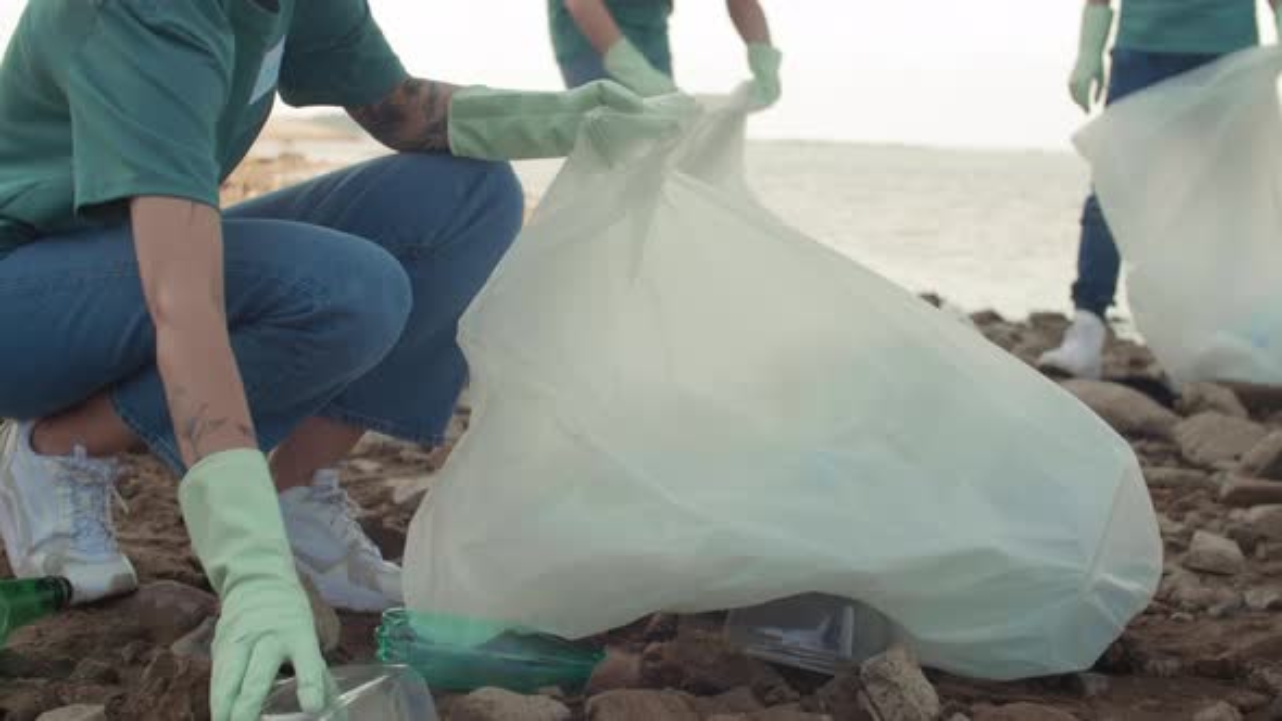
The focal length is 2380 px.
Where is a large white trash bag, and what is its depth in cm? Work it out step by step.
Pixel: (763, 435)
Edge pixels: (463, 344), (1161, 559)
Size in the image = √((1161 − 463)² + (559 − 344)²) = 730 px
True size ≈ 78.9 cm
Distance = focal length × true size ÷ size in the image = 2380 × 78.9 ÷ 730 = 257.2 cm
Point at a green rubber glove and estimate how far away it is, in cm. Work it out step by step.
Pixel: (542, 120)
Edge pixels: (450, 127), (679, 118)
Size in the image = √((679 − 450)² + (127 − 118)²) = 229 px
True size ≈ 27.2 cm
Distance = focal length × true size ÷ size in the image = 2380 × 27.2 ÷ 229 = 282.7 cm
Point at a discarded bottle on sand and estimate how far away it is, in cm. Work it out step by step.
Pixel: (483, 654)
Edge pixels: (379, 637), (592, 669)
Size in the image = √((592 − 379)² + (669 − 637)²) = 215 px
True size ≈ 23.2 cm
Distance = focal length × true size ÷ size in the image = 2380 × 23.2 ÷ 215 = 256.8 cm
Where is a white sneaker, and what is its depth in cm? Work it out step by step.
Pixel: (337, 548)
Edge pixels: (298, 487), (379, 609)
Size in the image = √((379 − 298)² + (609 − 487)²) = 146 px
True size ≈ 17.7 cm
Distance = focal length × true size ÷ size in the image = 2380 × 17.7 ÷ 146 = 288.5 cm
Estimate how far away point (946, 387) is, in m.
2.611
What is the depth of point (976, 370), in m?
2.638
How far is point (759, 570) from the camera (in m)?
2.477
